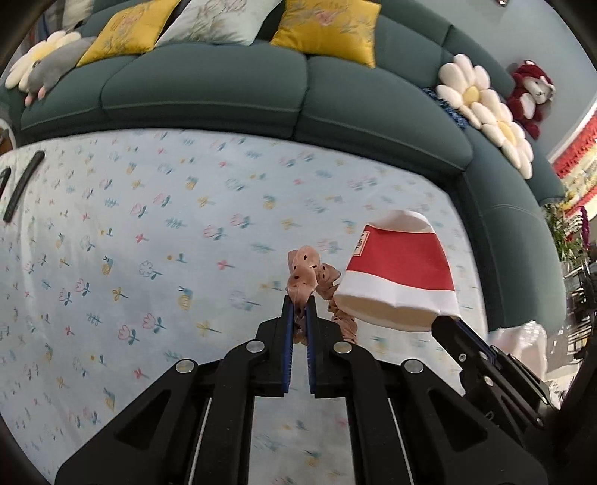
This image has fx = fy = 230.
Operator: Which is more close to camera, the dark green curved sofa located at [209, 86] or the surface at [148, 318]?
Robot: surface at [148, 318]
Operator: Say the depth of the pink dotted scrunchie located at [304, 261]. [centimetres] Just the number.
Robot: 13
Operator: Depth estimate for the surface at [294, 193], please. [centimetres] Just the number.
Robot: 27
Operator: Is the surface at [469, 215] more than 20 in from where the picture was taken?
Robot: Yes
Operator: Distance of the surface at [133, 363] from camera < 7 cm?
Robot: No
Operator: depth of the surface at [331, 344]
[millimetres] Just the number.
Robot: 77
